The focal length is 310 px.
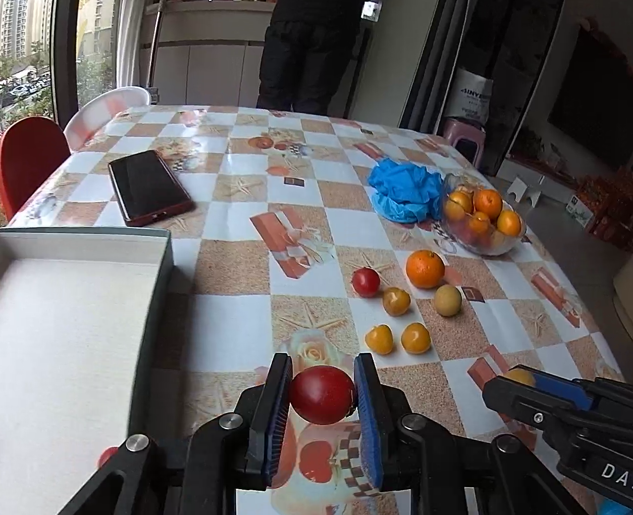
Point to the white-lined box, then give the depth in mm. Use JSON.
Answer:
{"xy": [63, 341], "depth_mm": 161}

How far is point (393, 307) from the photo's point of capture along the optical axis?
23.8cm

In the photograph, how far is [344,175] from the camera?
1.397 feet

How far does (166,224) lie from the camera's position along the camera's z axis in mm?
281

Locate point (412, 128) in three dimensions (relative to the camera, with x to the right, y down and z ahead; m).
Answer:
(0.519, -0.717, 1.559)

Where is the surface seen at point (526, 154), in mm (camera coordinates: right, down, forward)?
(1794, -926, 2139)

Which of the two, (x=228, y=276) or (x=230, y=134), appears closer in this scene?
(x=228, y=276)

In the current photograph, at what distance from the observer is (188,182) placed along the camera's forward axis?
1.131 ft

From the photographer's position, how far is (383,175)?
1.301 ft

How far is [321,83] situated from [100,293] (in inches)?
46.71

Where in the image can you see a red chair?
(30, 159)

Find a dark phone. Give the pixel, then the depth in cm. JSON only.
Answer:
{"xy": [149, 186], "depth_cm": 30.9}

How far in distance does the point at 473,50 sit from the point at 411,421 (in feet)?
7.173

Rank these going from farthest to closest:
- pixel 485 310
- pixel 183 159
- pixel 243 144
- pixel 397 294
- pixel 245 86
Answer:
pixel 245 86, pixel 243 144, pixel 183 159, pixel 485 310, pixel 397 294

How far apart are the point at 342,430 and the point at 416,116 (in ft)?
5.517

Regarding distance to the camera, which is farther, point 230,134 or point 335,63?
point 335,63

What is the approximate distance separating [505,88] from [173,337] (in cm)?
243.6

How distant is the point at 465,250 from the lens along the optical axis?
0.347 m

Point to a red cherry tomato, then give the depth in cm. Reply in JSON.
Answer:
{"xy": [321, 394], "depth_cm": 10.2}

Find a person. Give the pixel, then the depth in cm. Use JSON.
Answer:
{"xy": [320, 22], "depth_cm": 90.9}

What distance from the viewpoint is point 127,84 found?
3.965 ft

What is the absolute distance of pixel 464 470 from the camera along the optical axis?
58 millimetres
